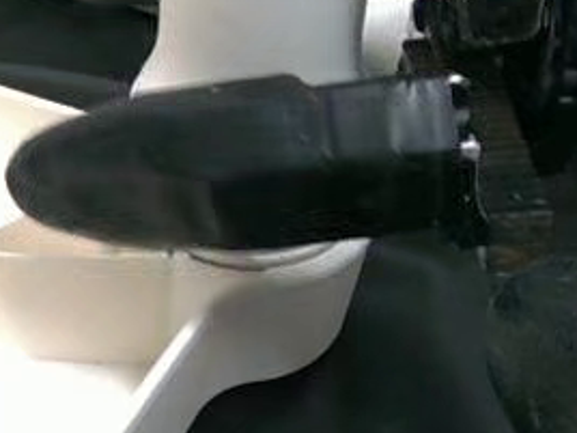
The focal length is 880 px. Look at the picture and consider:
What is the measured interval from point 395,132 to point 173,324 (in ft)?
0.231

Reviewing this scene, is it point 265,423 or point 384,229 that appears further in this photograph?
point 265,423

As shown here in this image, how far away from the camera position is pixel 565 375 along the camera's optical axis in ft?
0.281

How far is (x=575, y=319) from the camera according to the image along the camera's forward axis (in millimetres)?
87

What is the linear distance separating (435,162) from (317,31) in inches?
1.35

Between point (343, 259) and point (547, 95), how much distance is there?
51 mm

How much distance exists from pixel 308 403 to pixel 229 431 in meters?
0.019

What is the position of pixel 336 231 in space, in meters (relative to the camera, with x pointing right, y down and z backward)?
(0.007, 0.002, -0.131)

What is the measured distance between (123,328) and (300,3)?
0.249 ft

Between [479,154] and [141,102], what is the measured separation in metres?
0.049

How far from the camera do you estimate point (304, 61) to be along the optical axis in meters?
0.148

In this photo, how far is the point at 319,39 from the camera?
147mm

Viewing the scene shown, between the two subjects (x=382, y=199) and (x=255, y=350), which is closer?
(x=382, y=199)

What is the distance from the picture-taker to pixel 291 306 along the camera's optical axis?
0.177 metres

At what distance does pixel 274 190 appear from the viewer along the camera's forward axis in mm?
123

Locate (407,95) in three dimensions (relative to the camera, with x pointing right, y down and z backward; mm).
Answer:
(16, -17, -127)

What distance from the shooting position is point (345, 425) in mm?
184

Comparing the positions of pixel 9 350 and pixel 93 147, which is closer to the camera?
pixel 93 147

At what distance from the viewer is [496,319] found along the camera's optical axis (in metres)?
0.101

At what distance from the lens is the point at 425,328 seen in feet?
0.682

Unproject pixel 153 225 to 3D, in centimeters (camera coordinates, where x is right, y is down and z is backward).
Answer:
(-2.0, 0.1, -13.2)
